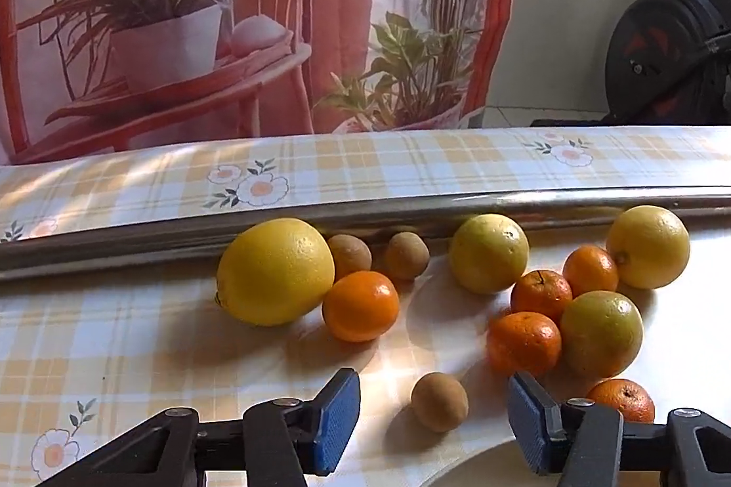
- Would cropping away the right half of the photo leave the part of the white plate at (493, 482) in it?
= no
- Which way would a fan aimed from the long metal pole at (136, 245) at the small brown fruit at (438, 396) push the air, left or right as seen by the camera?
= right
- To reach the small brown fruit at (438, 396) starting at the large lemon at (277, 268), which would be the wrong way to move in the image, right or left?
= left
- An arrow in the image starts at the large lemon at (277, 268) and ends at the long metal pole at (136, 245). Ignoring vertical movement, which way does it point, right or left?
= left
